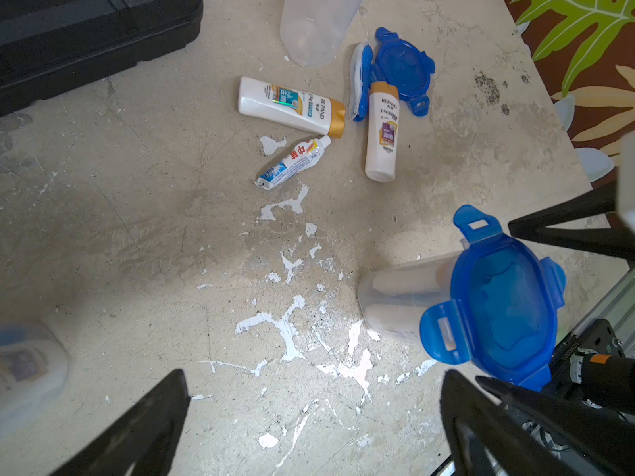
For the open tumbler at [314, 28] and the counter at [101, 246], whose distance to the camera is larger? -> The open tumbler sits farther back.
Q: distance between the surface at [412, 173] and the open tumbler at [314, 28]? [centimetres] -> About 19.7 centimetres apart.
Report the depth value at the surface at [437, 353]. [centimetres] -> Looks like 15.7 centimetres.
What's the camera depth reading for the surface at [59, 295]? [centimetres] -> Its depth is about 21.1 centimetres.
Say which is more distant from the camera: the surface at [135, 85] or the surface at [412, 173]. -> The surface at [412, 173], I'd say.
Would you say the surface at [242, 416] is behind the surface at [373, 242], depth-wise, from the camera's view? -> No.
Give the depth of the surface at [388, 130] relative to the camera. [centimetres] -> Its depth is about 31.9 centimetres.
